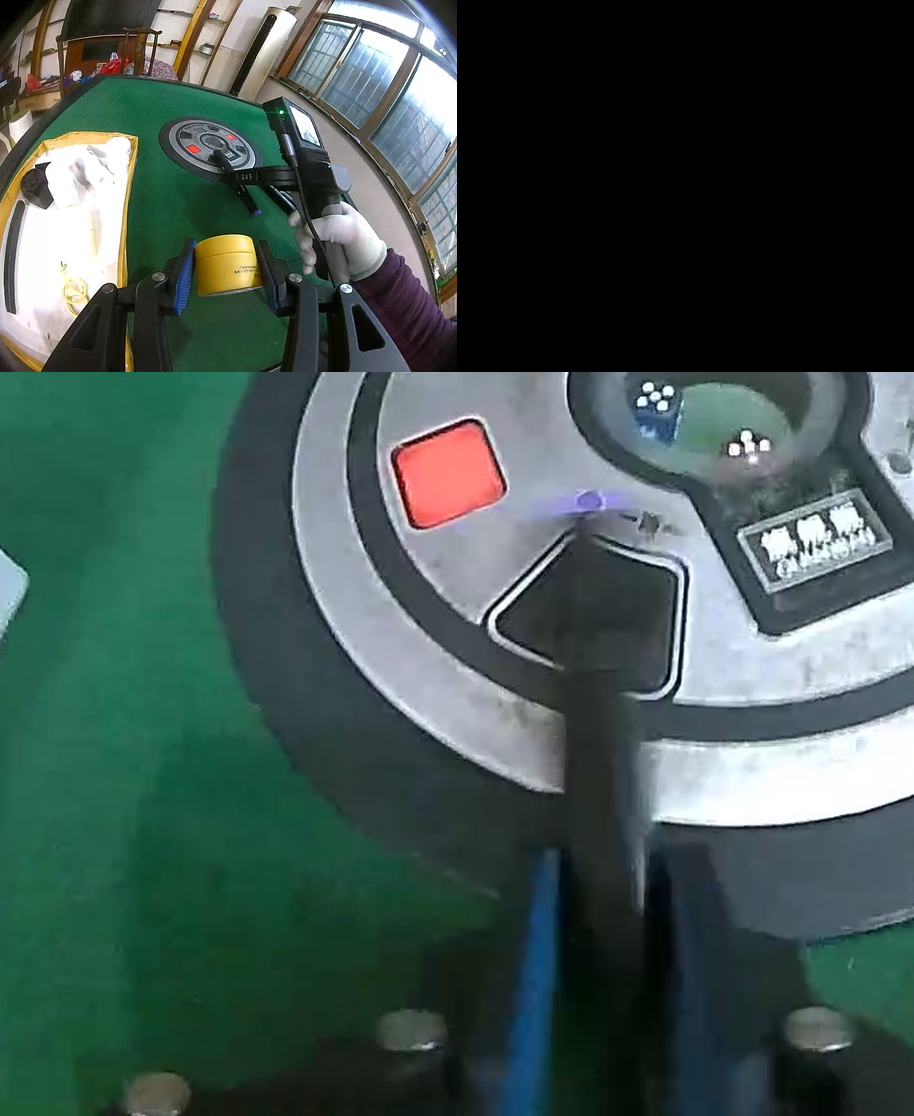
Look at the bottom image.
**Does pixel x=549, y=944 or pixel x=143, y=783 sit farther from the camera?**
pixel x=143, y=783

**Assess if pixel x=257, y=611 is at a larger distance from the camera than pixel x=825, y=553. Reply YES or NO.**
YES

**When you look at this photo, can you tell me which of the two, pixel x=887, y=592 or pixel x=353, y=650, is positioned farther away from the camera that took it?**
pixel x=353, y=650

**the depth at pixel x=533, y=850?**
120 millimetres

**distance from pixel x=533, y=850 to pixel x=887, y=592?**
84 millimetres

